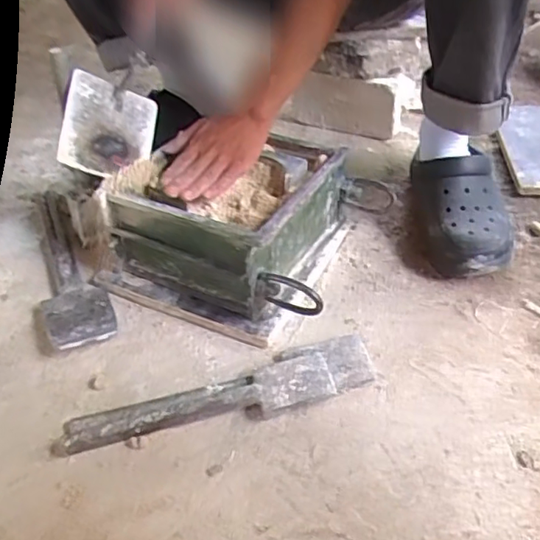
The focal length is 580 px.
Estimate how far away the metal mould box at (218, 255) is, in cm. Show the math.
Edges: (112, 227), (349, 227)
Physical size across the view ≈ 30.1 cm
Apparent size = 349 - 112 = 237 px
Depth = focal length × physical size / apparent size = 580 × 30.1 / 237 = 73.7 cm
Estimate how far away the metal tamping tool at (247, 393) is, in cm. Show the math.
Edges: (57, 456), (367, 354)
Physical size across the view ≈ 34.7 cm
Apparent size = √((367 - 57)² + (456 - 354)²) = 326 px
Depth = focal length × physical size / apparent size = 580 × 34.7 / 326 = 61.7 cm
